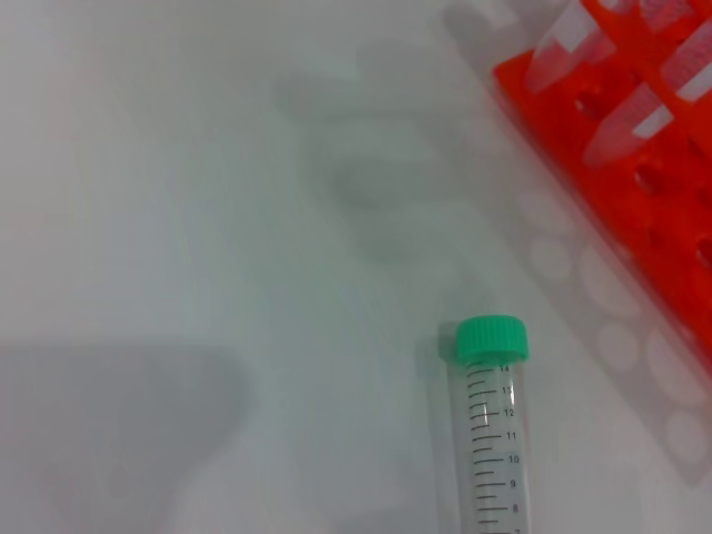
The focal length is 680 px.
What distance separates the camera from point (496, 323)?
0.644 ft

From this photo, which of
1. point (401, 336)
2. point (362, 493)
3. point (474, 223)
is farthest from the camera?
point (474, 223)

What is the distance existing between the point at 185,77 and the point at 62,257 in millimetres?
71

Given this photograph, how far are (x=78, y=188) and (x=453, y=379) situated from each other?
0.397ft

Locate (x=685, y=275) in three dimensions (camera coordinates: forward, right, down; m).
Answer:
(0.240, 0.118, 0.002)

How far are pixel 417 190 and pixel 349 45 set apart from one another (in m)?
0.060

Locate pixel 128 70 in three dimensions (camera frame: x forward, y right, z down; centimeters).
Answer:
(20.9, -6.7, -6.1)

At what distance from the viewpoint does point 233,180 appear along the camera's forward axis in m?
0.206

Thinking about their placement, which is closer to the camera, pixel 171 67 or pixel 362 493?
pixel 362 493

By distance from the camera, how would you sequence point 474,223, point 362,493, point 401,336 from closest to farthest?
point 362,493 → point 401,336 → point 474,223

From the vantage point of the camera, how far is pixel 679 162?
0.260 meters

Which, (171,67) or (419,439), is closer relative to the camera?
(419,439)

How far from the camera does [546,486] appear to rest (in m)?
0.199

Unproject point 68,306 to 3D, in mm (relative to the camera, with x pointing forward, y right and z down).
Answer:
(176, -72, 9)

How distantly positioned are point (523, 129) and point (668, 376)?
101mm

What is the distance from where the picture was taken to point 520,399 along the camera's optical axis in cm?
20.7

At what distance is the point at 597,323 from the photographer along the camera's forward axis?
23.0cm

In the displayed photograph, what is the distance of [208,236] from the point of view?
196 mm

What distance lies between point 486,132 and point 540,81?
2.5 cm

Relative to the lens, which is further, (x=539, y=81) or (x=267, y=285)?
(x=539, y=81)

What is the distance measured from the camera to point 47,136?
19.2cm

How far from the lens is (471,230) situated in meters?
0.228
